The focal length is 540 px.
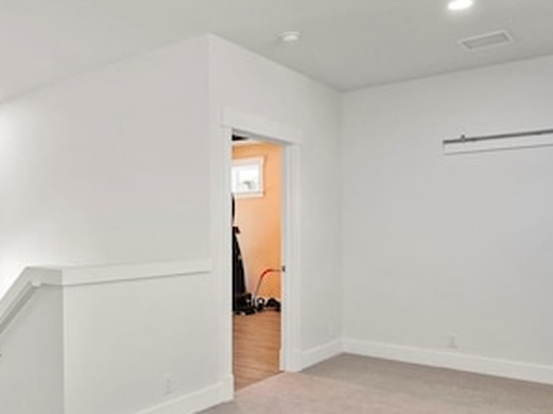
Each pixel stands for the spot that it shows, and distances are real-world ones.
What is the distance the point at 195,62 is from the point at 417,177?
2.48 meters

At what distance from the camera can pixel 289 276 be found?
492cm

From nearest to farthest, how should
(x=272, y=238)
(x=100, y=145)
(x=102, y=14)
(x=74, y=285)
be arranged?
(x=74, y=285) < (x=102, y=14) < (x=100, y=145) < (x=272, y=238)

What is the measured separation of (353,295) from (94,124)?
305 centimetres

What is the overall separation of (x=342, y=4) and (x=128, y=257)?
2485mm

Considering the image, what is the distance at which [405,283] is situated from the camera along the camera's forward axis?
5.38 meters

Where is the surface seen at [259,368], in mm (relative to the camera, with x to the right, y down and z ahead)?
(-175, 1506, 4992)

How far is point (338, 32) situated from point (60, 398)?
3087 mm

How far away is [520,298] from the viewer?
4864mm

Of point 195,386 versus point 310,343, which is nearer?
point 195,386

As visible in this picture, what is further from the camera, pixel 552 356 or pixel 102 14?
pixel 552 356

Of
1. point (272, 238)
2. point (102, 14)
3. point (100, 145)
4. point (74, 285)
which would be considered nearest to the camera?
point (74, 285)

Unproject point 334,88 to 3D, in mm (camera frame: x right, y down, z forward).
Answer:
(552, -1180, 5668)

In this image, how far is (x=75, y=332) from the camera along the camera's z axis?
2.89m

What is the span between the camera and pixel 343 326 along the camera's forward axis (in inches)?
223

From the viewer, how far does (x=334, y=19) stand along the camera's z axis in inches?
151

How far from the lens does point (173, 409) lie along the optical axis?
3.49 m

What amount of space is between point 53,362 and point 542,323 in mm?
3915

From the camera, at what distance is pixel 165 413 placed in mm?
3433

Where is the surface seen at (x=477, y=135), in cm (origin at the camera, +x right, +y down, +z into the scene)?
(174, -62, 509)

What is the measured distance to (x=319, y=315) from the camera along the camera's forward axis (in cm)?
528

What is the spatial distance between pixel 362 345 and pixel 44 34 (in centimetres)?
406

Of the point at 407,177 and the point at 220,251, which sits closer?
the point at 220,251
